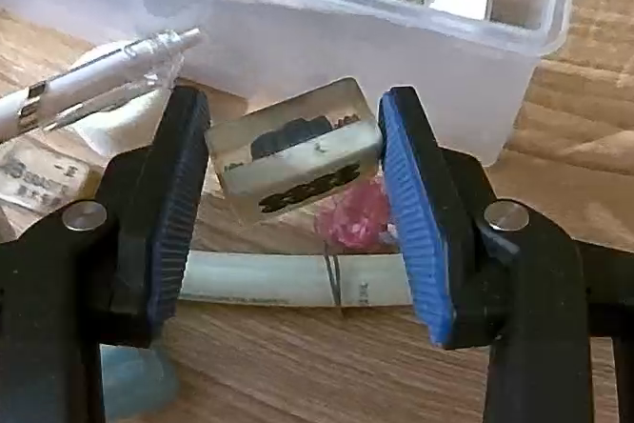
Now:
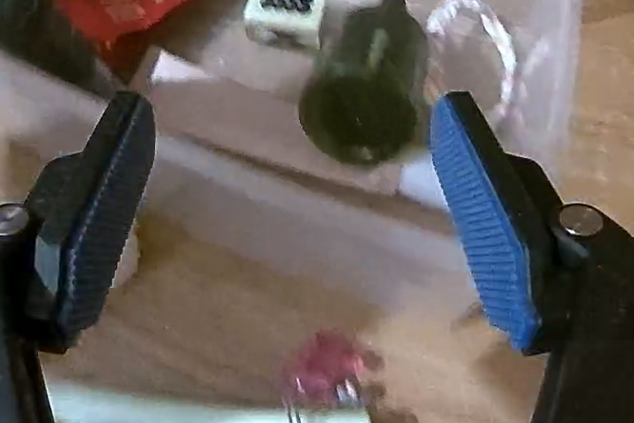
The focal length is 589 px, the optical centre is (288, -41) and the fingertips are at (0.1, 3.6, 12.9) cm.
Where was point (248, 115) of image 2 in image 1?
out of view
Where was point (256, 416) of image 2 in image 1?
[293, 267]
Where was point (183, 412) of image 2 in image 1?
[218, 268]
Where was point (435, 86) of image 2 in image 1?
out of view
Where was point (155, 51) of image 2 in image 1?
out of view
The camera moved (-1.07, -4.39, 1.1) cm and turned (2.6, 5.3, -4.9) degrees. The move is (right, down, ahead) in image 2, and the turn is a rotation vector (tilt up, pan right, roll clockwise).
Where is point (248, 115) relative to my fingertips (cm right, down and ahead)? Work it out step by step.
In image 1: out of view, so can't triangulate
Estimated depth ≈ 22.9 cm
Right of the camera ≈ -1.6 cm
Down from the camera ≈ 6.3 cm
From the fingertips = (right, down, depth) - fingertips = (-1.6, 6.3, 22.9) - (0.1, 3.6, 12.9) = (-1.7, 2.7, 10.0) cm
Between the fingers? no
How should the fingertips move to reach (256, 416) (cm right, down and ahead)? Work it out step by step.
In image 1: (293, 267)
Lens distortion: too large to triangulate
Estimated depth ≈ 13.4 cm
Right of the camera ≈ -0.9 cm
Down from the camera ≈ 13.4 cm
From the fingertips = (right, down, depth) - fingertips = (-0.9, 13.4, 13.4) - (0.1, 3.6, 12.9) = (-1.0, 9.8, 0.5) cm
Between the fingers? no
